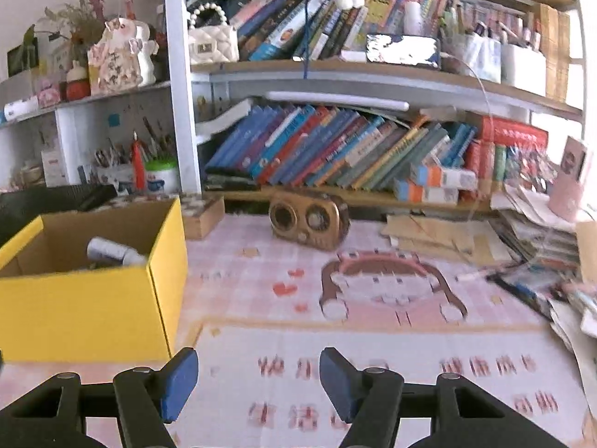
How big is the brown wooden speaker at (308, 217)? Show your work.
Physical size ~ 14.1 cm
Edge pixels: (270, 207), (348, 228)
Size in pixels = sqrt((348 - 270)**2 + (228 - 207)**2) = 81 px
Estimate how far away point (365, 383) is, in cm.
8.7
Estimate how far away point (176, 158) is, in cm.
85.0
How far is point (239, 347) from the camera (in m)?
0.371
